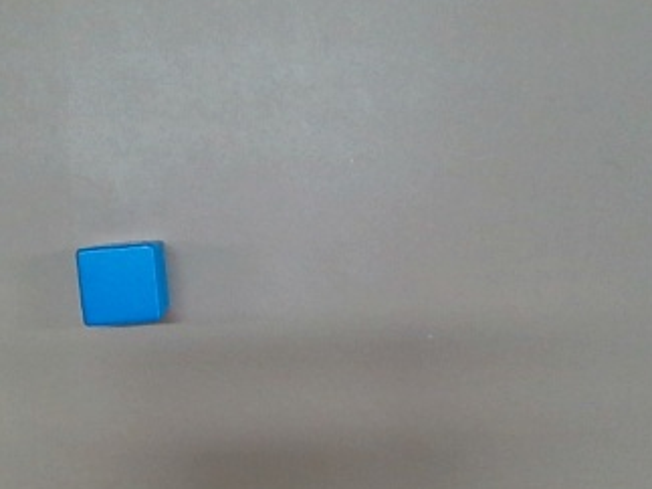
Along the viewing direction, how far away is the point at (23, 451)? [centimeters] 53.4 cm.
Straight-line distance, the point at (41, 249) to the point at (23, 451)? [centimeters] 14.7 cm.
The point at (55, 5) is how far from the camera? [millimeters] 520 mm.
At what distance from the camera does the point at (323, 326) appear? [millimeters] 544 mm.
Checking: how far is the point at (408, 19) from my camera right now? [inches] 21.1 in.
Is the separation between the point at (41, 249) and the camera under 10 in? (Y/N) N.
